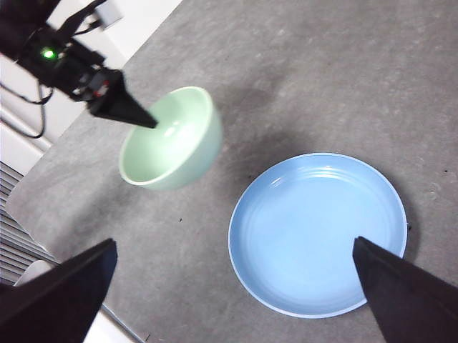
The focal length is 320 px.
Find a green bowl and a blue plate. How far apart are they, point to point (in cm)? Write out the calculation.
Green bowl: pixel (169, 155), depth ≈ 42.6 cm
Blue plate: pixel (298, 219), depth ≈ 39.4 cm
Gap across the image ≈ 18.3 cm
Depth gap = 42.6 - 39.4 = 3.2 cm
Distance = √(gap across the image² + depth gap²) = √(18.3² + 3.2²) = 18.6 cm
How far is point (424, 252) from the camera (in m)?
0.33
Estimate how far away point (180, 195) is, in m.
0.51
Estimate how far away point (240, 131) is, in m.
0.53
